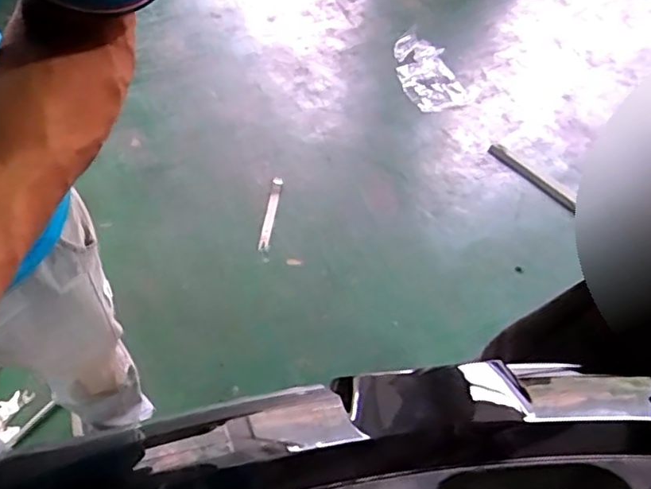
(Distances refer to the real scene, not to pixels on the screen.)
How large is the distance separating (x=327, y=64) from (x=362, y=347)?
2.959 feet

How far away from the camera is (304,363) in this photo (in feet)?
4.21

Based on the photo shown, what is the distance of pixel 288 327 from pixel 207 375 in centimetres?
20.5

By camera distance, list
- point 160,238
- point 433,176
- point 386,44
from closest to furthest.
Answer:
point 160,238
point 433,176
point 386,44

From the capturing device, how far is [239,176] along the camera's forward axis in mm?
1548

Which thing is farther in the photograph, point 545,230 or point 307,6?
point 307,6

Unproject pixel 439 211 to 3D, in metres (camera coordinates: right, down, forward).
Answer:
(0.285, -0.084, 1.519)

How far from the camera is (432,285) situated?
1.39 m

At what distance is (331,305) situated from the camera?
135.3cm

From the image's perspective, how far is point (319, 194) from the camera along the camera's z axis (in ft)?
5.00

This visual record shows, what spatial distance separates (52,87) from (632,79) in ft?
5.55

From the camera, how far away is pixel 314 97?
1686 millimetres

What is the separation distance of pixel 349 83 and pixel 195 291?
78.0 cm

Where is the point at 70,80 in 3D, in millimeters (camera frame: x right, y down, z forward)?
(-156, -100, 343)

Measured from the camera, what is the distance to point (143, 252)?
1411mm

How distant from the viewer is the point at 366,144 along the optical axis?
5.367ft

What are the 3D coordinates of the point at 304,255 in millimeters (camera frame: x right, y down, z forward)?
(-53, 26, 1425)

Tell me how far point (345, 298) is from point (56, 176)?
1.05m

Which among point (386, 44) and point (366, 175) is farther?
point (386, 44)

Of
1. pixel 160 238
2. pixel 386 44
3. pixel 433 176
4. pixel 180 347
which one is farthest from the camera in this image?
pixel 386 44

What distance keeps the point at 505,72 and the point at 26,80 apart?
1697mm

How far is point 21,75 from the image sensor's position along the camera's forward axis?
0.35 meters

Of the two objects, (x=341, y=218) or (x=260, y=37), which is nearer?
(x=341, y=218)
